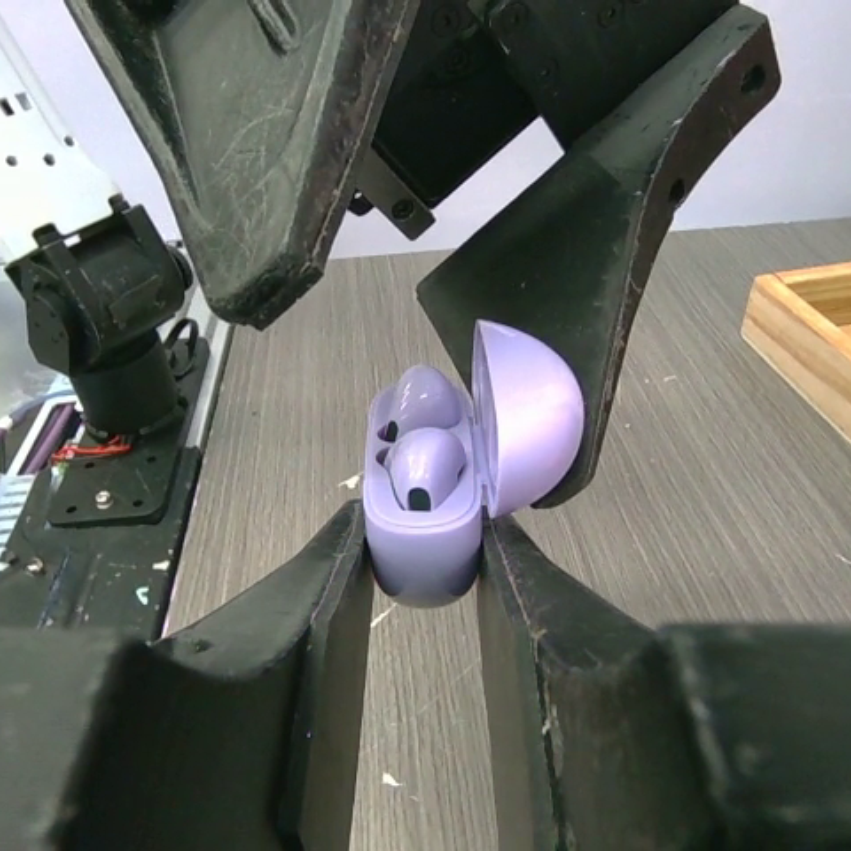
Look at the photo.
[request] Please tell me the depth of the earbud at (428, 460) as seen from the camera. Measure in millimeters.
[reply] ~115 millimeters.
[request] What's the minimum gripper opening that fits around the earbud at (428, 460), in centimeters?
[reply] ~1.3 centimeters.
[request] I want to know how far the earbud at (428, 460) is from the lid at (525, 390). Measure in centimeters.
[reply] ~2.0 centimeters.
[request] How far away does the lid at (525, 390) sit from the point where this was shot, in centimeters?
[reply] ~11.4 centimeters.
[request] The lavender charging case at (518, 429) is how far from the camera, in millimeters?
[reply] ~111 millimeters.
